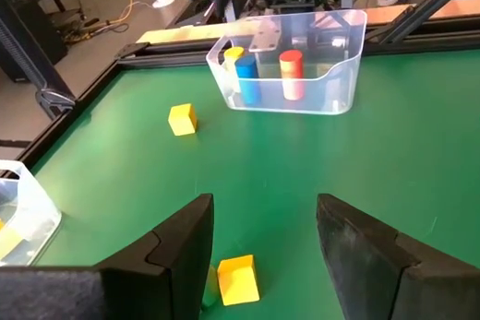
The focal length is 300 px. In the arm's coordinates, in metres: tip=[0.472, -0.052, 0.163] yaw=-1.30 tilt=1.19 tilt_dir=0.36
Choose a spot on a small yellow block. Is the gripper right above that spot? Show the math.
Small yellow block: at (238, 278)
Where the gripper would land: below the picture
Gap right in the picture ≈ -0.044 m
Gap up in the picture ≈ 0.046 m
Picture right, in the arm's axes = (cos(yaw), sin(yaw)) = (cos(-1.30), sin(-1.30)) = (0.267, -0.964)
Picture up, in the arm's axes = (-sin(yaw), cos(yaw)) = (0.964, 0.267)
Move = gap right × picture right + gap up × picture up = -0.044 × (0.267, -0.964) + 0.046 × (0.964, 0.267) = (0.033, 0.055) m
New position = tip + move = (0.472, -0.052) + (0.033, 0.055) = (0.505, 0.003) m
Length of the move = √(0.033² + 0.055²) = 0.064 m
Lined up (within 0.02 m)? 0.064 ≥ 0.02, so no
